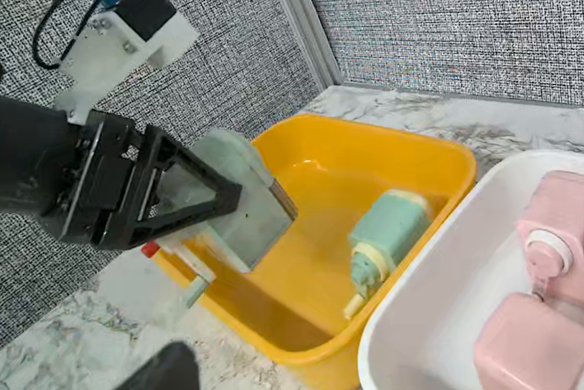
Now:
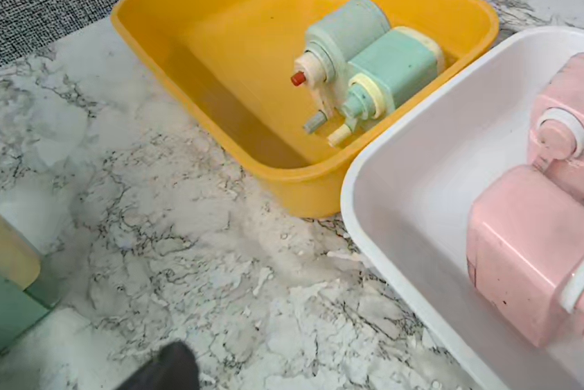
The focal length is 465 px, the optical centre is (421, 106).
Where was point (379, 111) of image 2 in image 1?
[383, 273]
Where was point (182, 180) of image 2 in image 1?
[219, 382]
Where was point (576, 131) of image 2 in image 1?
[558, 247]
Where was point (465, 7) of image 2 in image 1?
[445, 155]
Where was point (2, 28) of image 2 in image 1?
[51, 272]
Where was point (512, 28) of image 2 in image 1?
[497, 157]
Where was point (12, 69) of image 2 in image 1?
[61, 310]
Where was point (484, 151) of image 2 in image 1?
[490, 284]
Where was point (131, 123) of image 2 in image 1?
[170, 336]
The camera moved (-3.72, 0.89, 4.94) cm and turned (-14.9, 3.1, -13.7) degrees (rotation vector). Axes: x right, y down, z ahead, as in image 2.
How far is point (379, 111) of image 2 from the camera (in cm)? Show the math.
In image 1: (383, 273)
Lens distortion: small, but non-square pixels can throw off triangulation
Estimated depth ≈ 35.8 cm
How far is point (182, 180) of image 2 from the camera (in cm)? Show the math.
In image 1: (219, 382)
Lens distortion: small, but non-square pixels can throw off triangulation
Estimated depth ≈ 41.6 cm
